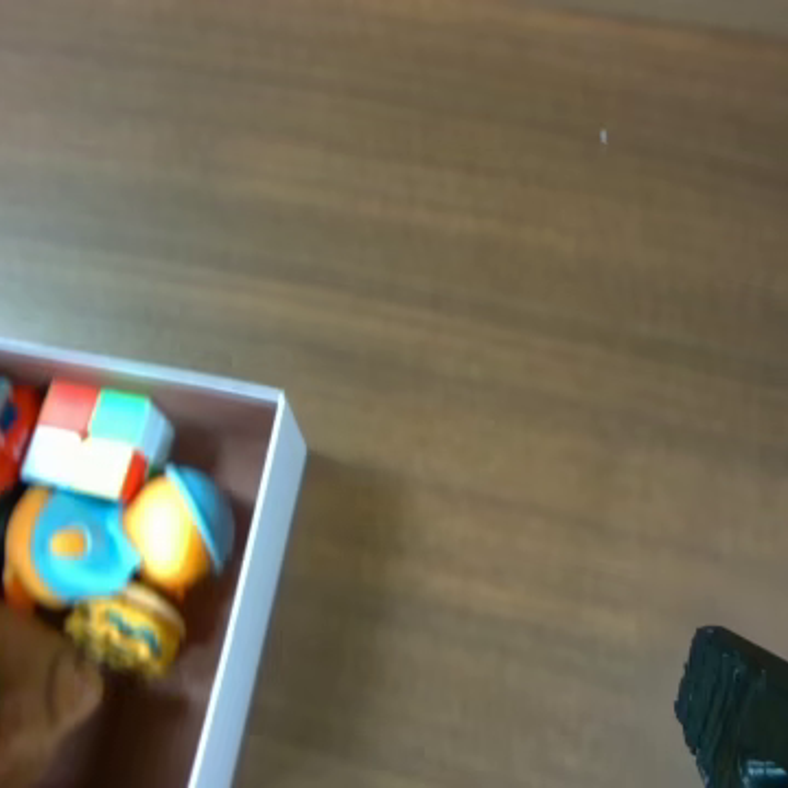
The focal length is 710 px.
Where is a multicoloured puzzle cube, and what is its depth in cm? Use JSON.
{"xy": [103, 434], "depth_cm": 33.3}
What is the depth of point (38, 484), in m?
0.328
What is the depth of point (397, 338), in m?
0.398
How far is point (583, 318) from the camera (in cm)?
39.7
